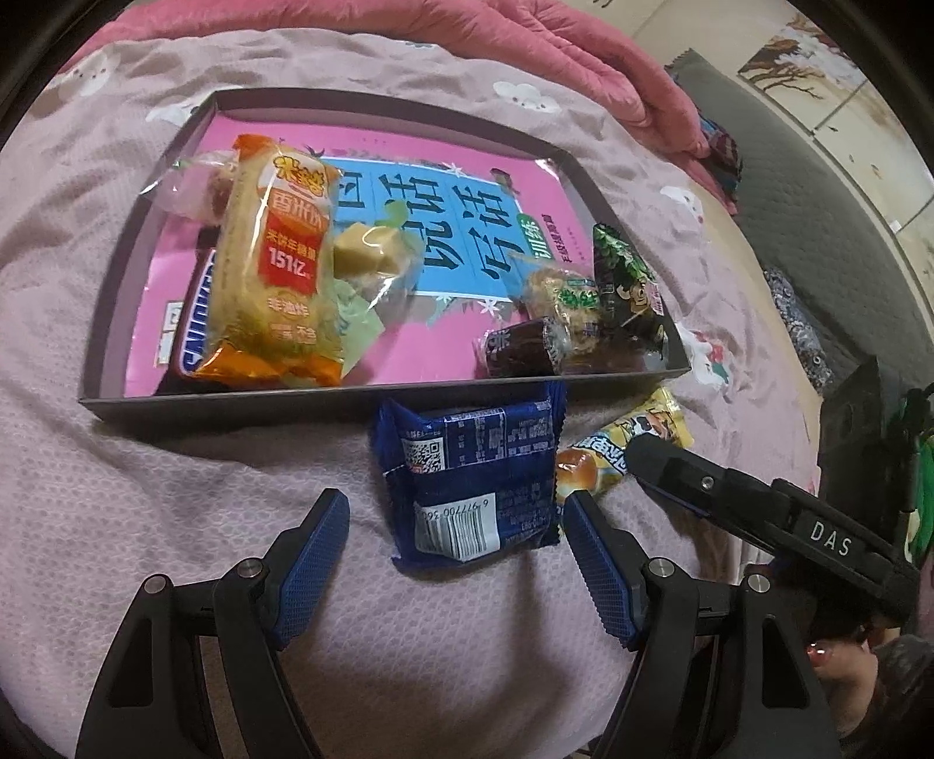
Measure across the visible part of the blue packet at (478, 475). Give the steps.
True span ≈ 6.0 cm
Edge pixels: (387, 486), (555, 467)
Apparent span = sqrt((555 - 387)^2 + (486 - 467)^2) = 169 px
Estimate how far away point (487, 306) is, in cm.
18.2
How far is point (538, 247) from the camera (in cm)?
22.5
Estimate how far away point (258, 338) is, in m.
0.091
